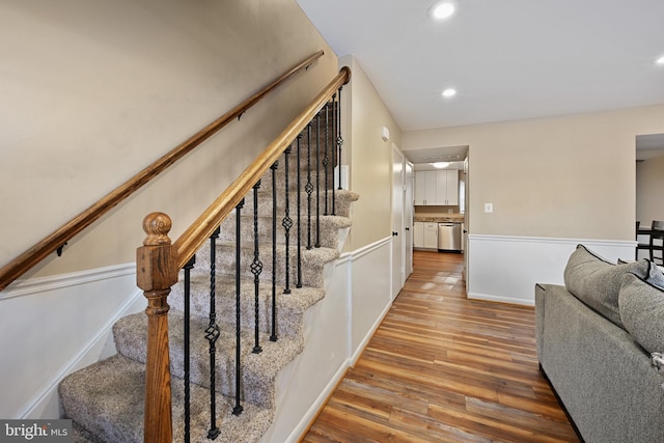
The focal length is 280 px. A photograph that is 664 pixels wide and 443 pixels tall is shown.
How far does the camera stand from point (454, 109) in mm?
3092

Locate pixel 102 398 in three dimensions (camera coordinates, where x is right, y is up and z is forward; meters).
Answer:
(-0.96, -0.74, 1.17)

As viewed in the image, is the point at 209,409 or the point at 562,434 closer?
the point at 209,409

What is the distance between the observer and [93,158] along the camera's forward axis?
1389mm

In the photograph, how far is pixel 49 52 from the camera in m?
1.21

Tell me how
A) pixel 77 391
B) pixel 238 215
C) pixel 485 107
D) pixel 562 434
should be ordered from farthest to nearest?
pixel 485 107 > pixel 562 434 > pixel 77 391 > pixel 238 215

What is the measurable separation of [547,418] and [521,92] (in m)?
2.63

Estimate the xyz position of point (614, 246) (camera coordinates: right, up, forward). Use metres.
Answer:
(3.10, -0.27, 3.06)

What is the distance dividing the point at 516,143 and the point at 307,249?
3198mm

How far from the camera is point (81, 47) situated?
4.30 ft

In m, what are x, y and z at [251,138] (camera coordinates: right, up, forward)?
(-0.67, 0.69, 2.33)

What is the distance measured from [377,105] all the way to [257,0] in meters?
1.33

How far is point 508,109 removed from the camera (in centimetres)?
307

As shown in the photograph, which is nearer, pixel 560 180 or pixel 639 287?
pixel 639 287

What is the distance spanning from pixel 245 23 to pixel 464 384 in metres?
3.15

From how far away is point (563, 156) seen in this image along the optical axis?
3.24 meters

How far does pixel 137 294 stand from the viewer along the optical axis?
1.66m

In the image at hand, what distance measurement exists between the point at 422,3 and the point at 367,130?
0.96m

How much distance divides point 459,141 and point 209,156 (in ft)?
10.2

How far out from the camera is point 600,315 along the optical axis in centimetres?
133

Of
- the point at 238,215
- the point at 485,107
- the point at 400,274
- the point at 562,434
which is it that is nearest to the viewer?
the point at 238,215

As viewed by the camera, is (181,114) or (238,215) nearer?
(238,215)

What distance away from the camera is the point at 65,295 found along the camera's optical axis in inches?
52.7
